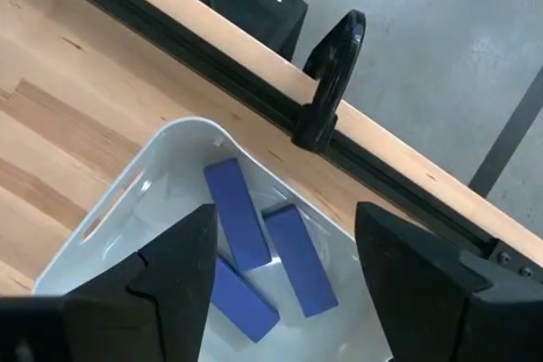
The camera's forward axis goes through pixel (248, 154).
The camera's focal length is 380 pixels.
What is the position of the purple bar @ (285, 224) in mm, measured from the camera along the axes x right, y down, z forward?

(22, 49, 266)

